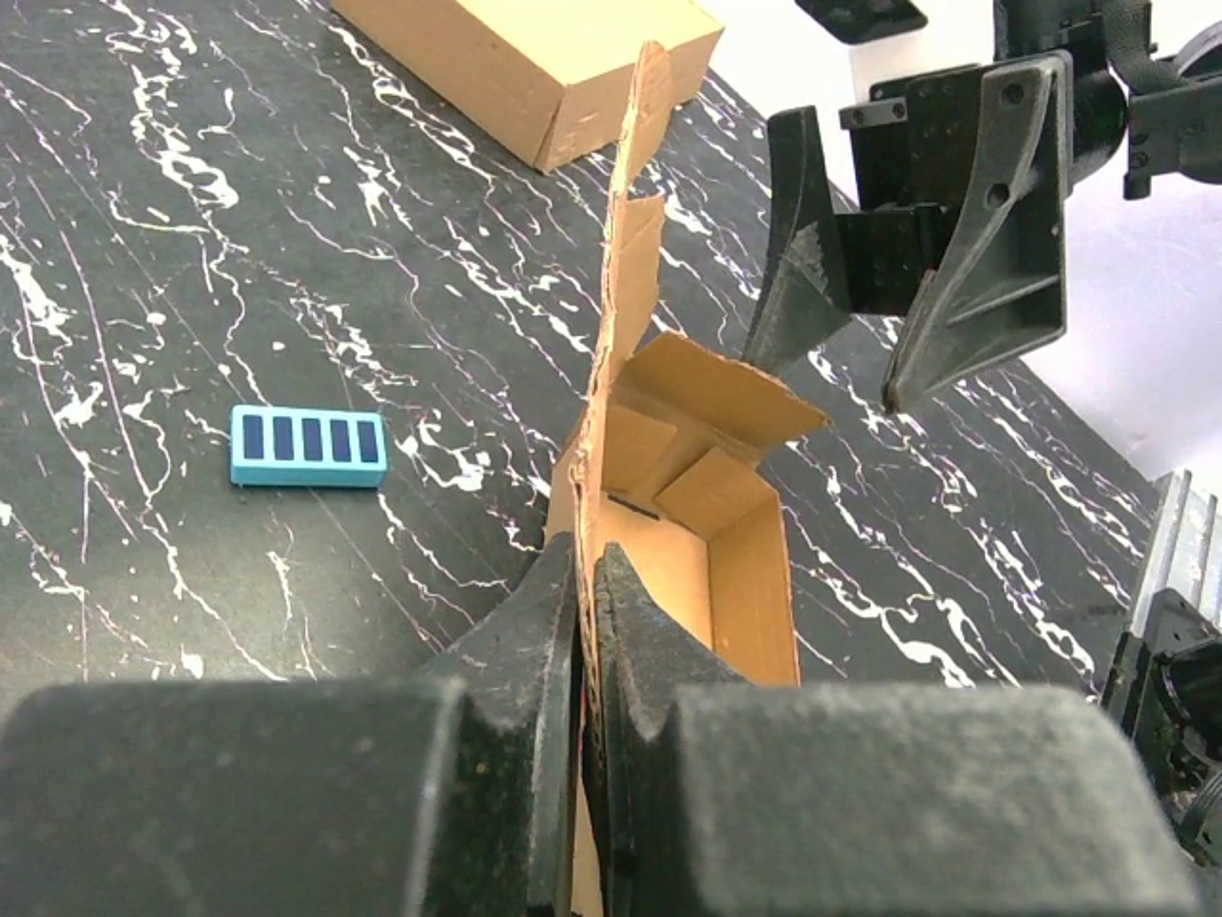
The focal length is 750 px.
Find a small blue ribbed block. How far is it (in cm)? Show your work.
Location: (281, 447)
Endpoints: (231, 446), (384, 446)
Size in the image = 384 - 231 = 153 px
Actual size ≈ 5.7 cm
Distance from the camera = focal length · actual size / size in the image = 750 · 5.7 / 153 = 27.9 cm
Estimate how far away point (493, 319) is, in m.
0.401
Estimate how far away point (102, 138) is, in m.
0.355
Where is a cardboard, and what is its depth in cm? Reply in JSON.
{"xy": [537, 71], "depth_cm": 45.6}
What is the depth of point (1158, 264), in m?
0.616
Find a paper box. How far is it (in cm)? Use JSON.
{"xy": [655, 476], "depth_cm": 34.9}
